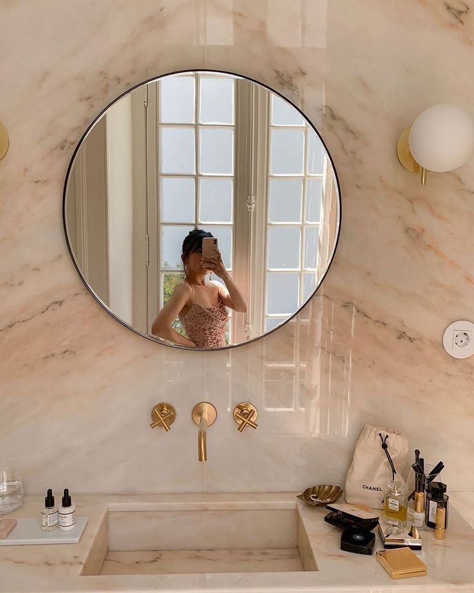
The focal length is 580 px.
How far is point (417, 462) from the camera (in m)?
1.441
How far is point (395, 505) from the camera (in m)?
1.378
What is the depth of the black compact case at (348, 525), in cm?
133.9
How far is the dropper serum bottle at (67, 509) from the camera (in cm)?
135.3
